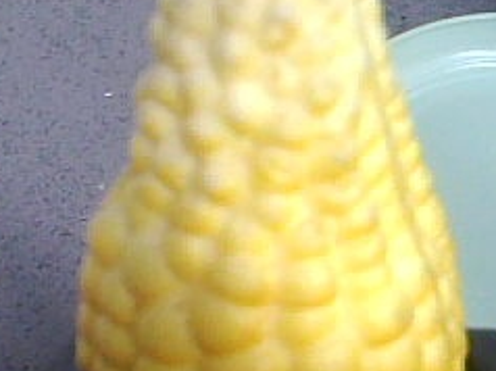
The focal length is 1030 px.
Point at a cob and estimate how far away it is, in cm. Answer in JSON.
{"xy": [271, 344], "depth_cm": 8.5}
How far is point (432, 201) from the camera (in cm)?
9.8
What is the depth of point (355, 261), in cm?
8.6
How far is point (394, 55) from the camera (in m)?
0.493
